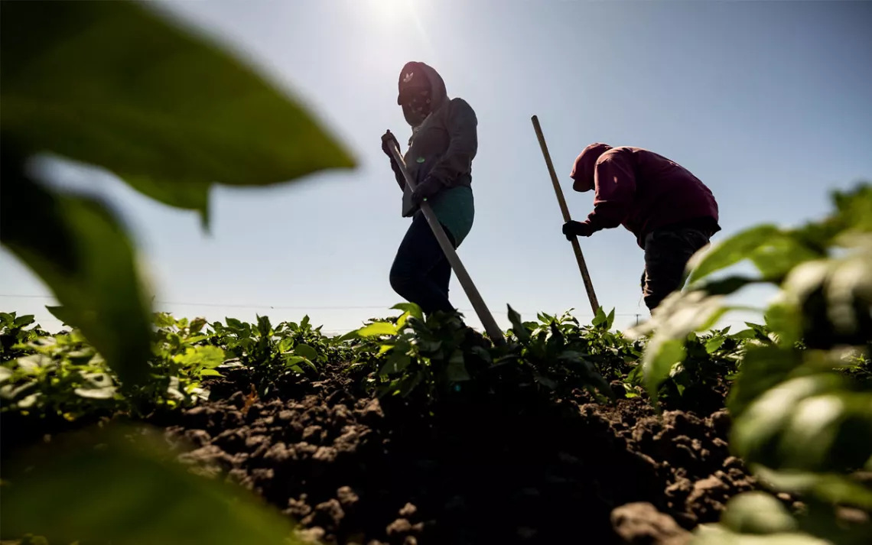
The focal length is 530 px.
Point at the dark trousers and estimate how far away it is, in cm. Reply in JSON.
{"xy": [422, 267], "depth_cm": 294.3}
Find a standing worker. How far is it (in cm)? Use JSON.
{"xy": [433, 184], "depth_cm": 301.1}
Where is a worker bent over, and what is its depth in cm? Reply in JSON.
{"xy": [646, 209], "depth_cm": 349.2}
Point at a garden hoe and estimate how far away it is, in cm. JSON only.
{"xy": [450, 254], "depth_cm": 265.1}
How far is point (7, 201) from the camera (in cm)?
74.9
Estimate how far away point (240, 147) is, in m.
0.758
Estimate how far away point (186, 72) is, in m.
0.738
